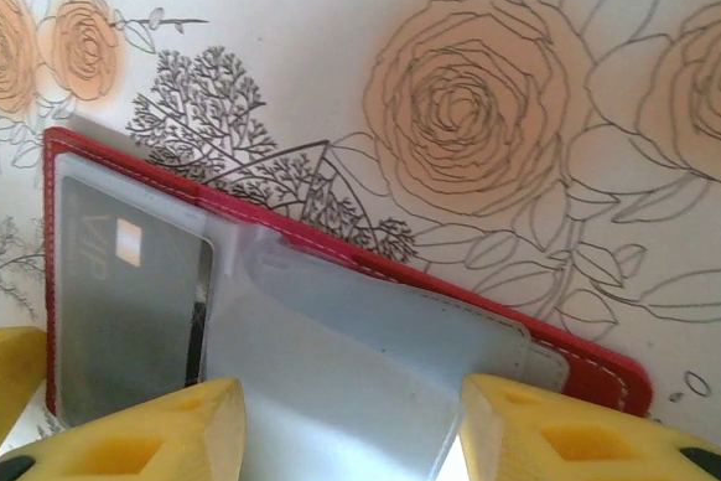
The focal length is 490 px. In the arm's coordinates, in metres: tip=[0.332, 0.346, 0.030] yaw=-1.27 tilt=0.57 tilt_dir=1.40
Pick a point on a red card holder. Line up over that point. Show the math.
Red card holder: at (606, 378)
Where the gripper would land: (375, 375)
Error right in the image ≈ 0.042 m
Error up in the image ≈ 0.008 m
Image right, in the arm's axes = (cos(yaw), sin(yaw)) = (cos(-1.27), sin(-1.27)) = (0.296, -0.955)
Image up, in the arm's axes = (-sin(yaw), cos(yaw)) = (0.955, 0.296)
Move = error right × image right + error up × image up = 0.042 × (0.296, -0.955) + 0.008 × (0.955, 0.296) = (0.020, -0.038) m
Goal = tip + move = (0.332, 0.346) + (0.020, -0.038) = (0.352, 0.308) m
Length of the move = √(0.020² + (-0.038)²) = 0.043 m
Lined up already (within 0.02 m)? 0.043 ≥ 0.02, so no
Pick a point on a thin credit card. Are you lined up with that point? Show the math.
Thin credit card: at (135, 273)
Where the gripper would land: (375, 375)
Error right in the image ≈ -0.066 m
Error up in the image ≈ 0.015 m
Image right, in the arm's axes = (cos(yaw), sin(yaw)) = (cos(-1.27), sin(-1.27)) = (0.296, -0.955)
Image up, in the arm's axes = (-sin(yaw), cos(yaw)) = (0.955, 0.296)
Move = error right × image right + error up × image up = -0.066 × (0.296, -0.955) + 0.015 × (0.955, 0.296) = (-0.005, 0.067) m
Goal = tip + move = (0.332, 0.346) + (-0.005, 0.067) = (0.327, 0.413) m
Length of the move = √((-0.005)² + 0.067²) = 0.067 m
Lined up (within 0.02 m)? 0.067 ≥ 0.02, so no
